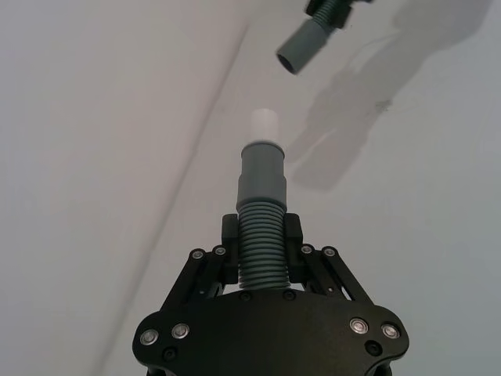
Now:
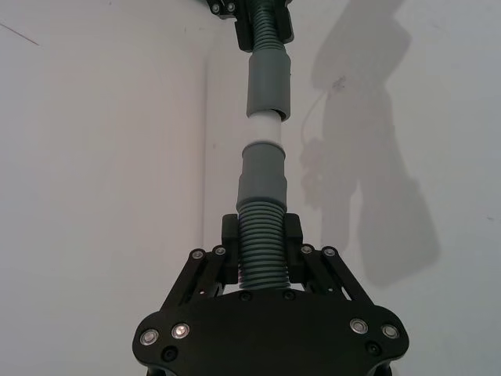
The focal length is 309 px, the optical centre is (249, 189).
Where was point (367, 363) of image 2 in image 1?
on the gripper
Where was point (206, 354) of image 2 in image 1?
on the gripper
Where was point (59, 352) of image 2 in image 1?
out of view
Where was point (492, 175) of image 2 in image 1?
out of view
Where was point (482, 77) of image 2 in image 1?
out of view
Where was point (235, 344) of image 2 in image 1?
on the gripper
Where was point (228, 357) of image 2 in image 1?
on the gripper
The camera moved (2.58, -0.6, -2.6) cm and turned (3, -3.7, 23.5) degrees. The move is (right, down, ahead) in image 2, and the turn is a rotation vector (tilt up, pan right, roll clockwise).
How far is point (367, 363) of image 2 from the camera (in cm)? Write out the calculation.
Same point in image 1: it moves with the camera, so can't triangulate
Depth ≈ 8.9 cm
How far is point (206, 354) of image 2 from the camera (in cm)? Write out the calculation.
Same point in image 1: it moves with the camera, so can't triangulate
Depth ≈ 9.4 cm
